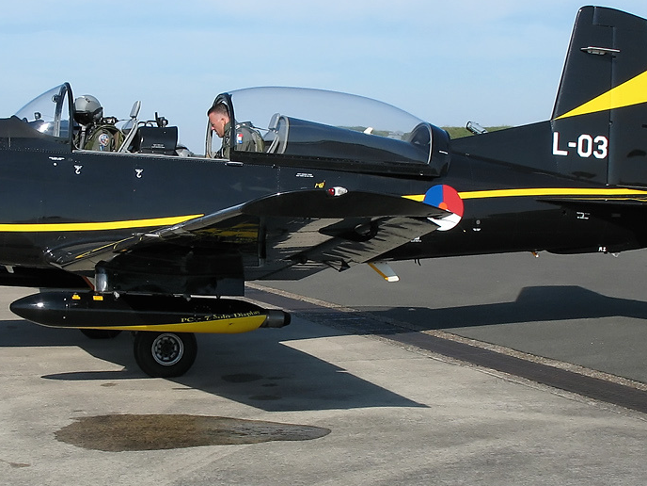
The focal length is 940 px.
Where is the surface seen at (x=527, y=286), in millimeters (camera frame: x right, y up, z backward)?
(2897, -625, -13964)

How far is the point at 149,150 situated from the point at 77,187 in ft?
2.82

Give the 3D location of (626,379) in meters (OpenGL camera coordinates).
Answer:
(2.49, -1.12, -8.15)

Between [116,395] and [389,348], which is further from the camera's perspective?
[389,348]

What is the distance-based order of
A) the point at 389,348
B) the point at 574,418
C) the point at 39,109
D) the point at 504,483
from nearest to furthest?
the point at 504,483, the point at 574,418, the point at 39,109, the point at 389,348

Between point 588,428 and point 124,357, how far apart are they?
4.14 m

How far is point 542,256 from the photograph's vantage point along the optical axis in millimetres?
18621

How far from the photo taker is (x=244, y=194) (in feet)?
26.5

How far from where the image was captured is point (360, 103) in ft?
29.1

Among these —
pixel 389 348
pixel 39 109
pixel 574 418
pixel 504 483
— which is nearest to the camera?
pixel 504 483

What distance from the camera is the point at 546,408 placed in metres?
7.03

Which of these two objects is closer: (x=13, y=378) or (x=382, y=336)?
(x=13, y=378)

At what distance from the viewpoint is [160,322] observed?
7.28 metres

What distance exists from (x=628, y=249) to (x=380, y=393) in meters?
4.22

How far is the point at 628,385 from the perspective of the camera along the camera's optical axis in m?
7.92

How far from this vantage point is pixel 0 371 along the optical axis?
7.67m

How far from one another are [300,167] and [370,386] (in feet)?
6.73

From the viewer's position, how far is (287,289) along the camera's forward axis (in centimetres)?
1388

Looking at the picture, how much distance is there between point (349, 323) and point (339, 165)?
2793mm

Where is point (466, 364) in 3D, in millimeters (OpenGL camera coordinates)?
(1269, -1079, -8646)

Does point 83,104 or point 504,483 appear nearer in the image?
point 504,483

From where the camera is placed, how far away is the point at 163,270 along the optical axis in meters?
7.66

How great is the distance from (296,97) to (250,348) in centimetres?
245
